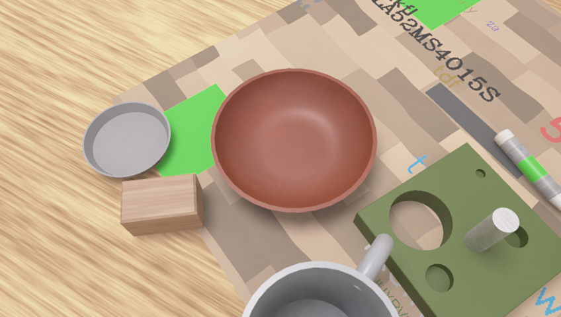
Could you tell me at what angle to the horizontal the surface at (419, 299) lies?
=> approx. 89°
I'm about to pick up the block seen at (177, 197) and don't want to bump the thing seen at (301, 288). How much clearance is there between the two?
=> approx. 3 in
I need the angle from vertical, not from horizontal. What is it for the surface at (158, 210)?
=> approx. 90°
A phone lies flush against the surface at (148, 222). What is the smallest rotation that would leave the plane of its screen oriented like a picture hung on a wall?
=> approx. 1°
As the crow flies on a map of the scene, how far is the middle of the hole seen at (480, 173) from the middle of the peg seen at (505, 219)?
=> approx. 2 in
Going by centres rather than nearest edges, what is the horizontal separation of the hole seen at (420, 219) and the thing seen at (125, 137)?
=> approx. 9 in
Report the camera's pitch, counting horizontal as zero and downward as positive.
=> approx. 63°
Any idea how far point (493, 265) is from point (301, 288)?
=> approx. 5 in
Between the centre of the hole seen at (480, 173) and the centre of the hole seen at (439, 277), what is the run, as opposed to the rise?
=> approx. 3 in
